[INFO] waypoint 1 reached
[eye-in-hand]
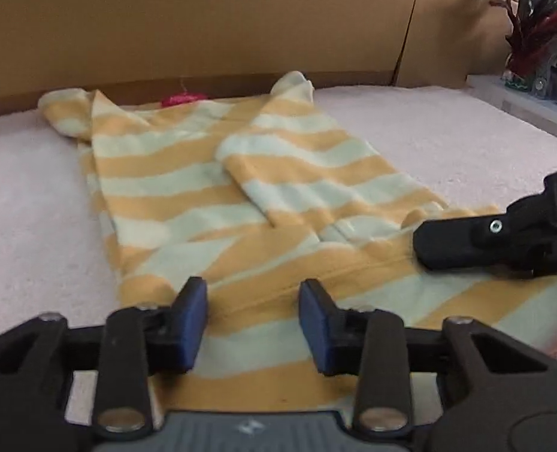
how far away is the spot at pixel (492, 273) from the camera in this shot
~18.4 cm.
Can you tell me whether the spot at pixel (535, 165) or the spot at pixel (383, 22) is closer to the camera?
The spot at pixel (535, 165).
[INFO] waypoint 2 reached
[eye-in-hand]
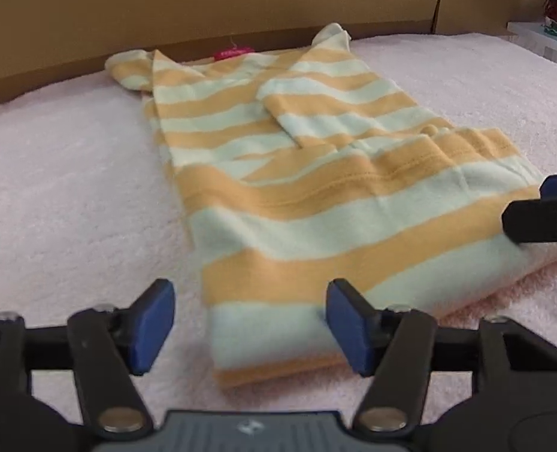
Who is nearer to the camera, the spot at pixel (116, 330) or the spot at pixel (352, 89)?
The spot at pixel (116, 330).
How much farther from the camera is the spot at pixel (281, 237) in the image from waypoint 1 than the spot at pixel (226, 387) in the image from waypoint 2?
4.2 cm.
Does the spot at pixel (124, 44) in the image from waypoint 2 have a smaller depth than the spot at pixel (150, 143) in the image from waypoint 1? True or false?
False.
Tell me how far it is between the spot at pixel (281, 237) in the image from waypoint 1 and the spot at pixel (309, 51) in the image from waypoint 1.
~31.4 cm.
